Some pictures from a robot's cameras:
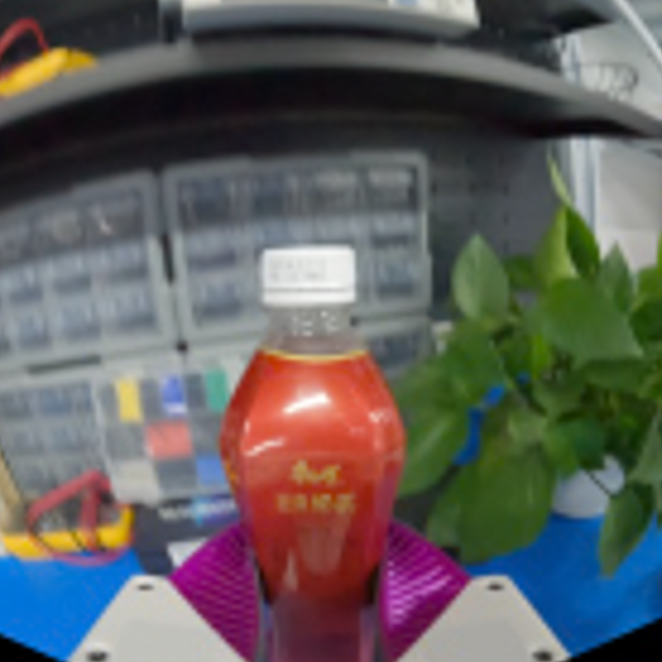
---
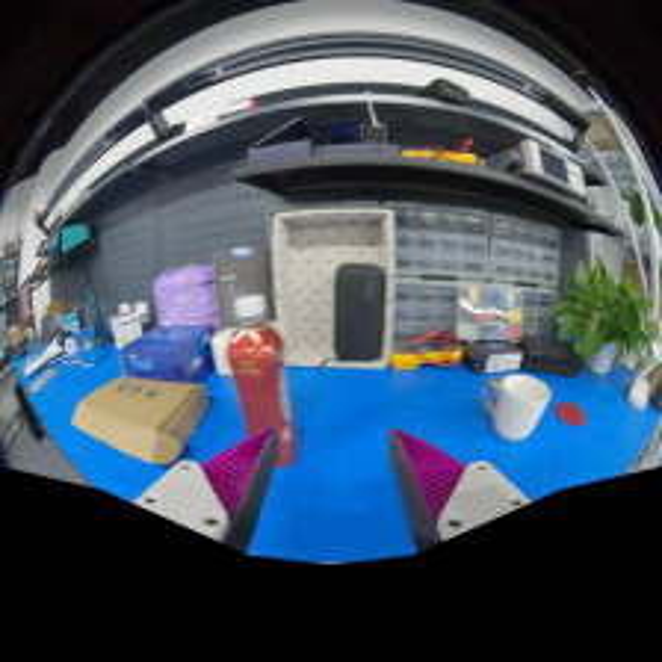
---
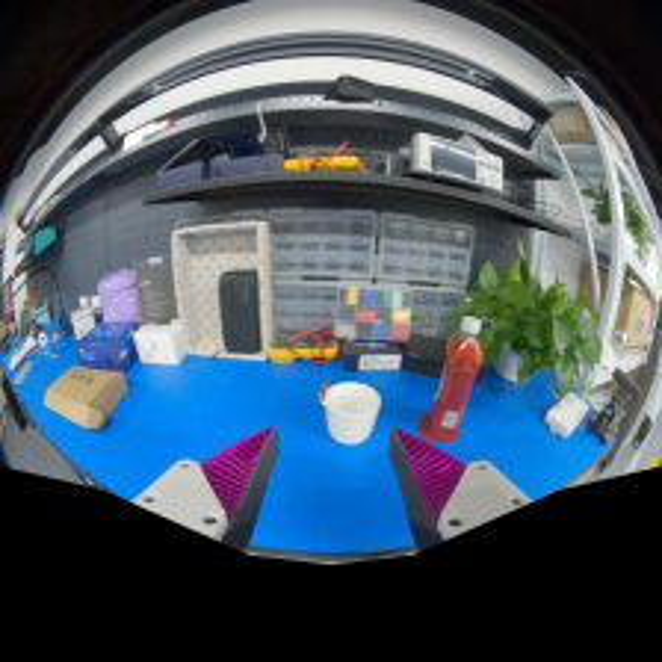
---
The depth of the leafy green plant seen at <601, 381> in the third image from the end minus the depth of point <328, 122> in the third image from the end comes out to -0.258 metres.
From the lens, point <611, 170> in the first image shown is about 0.733 metres away.
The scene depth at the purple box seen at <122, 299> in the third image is 0.605 metres.
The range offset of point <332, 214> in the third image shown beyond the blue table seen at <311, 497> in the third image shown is 0.294 metres.
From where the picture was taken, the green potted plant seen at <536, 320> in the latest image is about 0.424 metres away.
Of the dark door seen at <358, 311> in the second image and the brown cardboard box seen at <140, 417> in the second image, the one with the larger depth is the dark door.
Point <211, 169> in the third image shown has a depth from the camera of 0.519 metres.
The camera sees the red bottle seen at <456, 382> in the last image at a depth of 0.371 metres.
